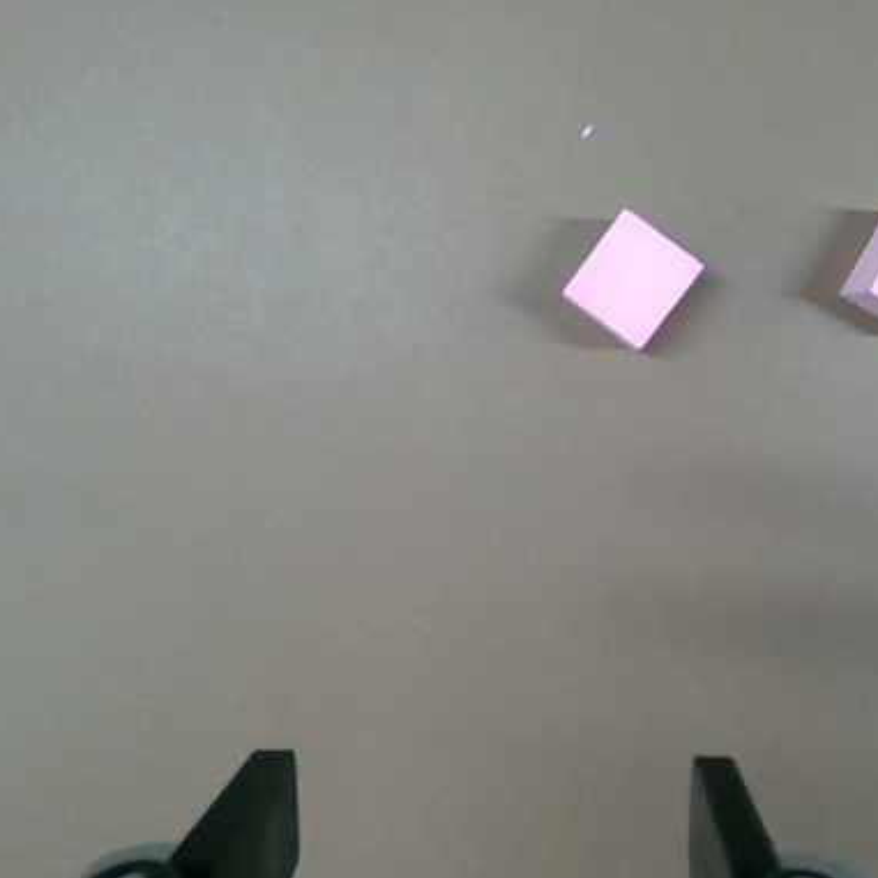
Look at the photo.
The TCP must translate sideways to align with the pink block seen at (x=637, y=275), by 63 mm to the right.
Measured from the camera, the pink block seen at (x=637, y=275) is 540 mm away.
Judging by the wrist camera, the tool tip reaches alignment with the pink block seen at (x=637, y=275) by moving up.
